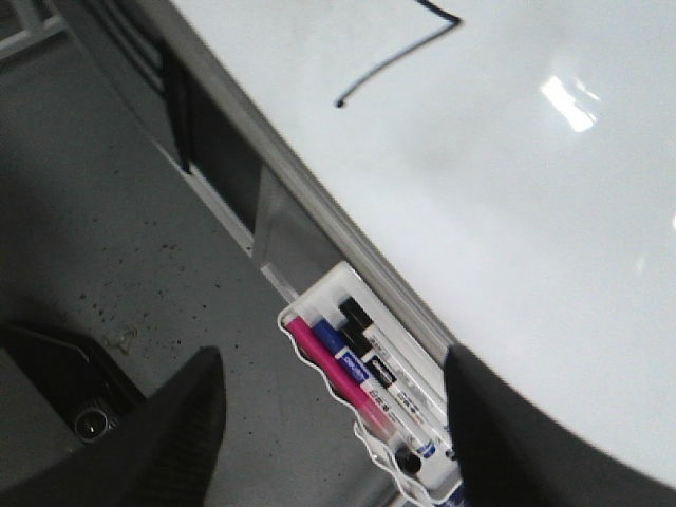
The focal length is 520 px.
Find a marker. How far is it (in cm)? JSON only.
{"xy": [412, 433], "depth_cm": 42.3}
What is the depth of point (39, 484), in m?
0.065
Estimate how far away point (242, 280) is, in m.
1.106
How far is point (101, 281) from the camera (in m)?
1.047
